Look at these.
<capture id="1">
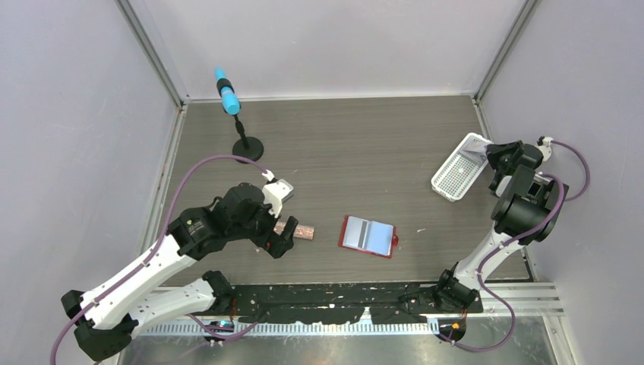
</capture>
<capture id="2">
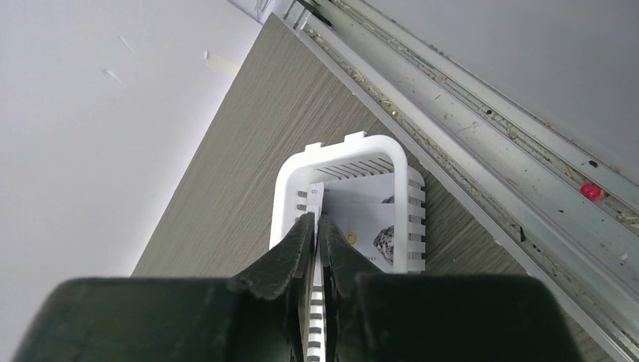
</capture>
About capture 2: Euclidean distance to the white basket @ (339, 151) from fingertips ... 6.1 cm
